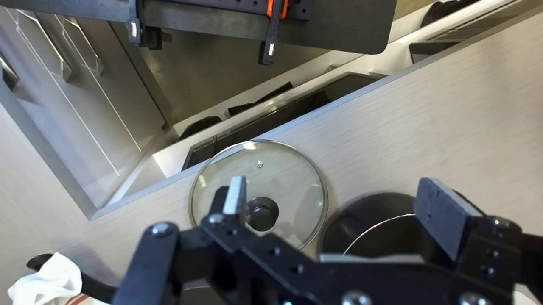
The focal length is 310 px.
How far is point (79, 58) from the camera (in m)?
0.846
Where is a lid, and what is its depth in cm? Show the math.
Pixel: (292, 182)
Edge pixels: (196, 176), (328, 203)
Apparent span = sqrt((328 - 196)**2 + (203 - 176)**2) = 135 px
True span ~ 24.0 cm
Depth = focal length * true span / apparent span = 310 * 24.0 / 135 = 55.1 cm
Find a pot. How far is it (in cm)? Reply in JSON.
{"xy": [369, 215], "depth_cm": 51.8}
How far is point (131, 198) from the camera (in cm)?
55.7
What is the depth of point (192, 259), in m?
0.109
